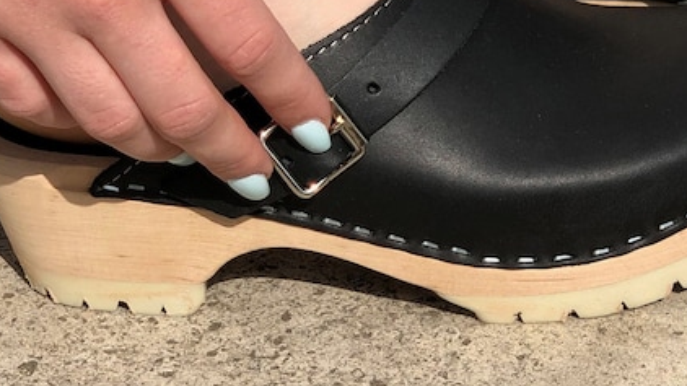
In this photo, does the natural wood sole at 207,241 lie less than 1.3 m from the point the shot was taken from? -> Yes.
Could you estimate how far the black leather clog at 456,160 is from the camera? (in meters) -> ~0.764 m.
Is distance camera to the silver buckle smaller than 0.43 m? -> No.
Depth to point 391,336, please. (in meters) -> ~0.792 m.
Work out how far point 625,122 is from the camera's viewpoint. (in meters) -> ~0.777 m.
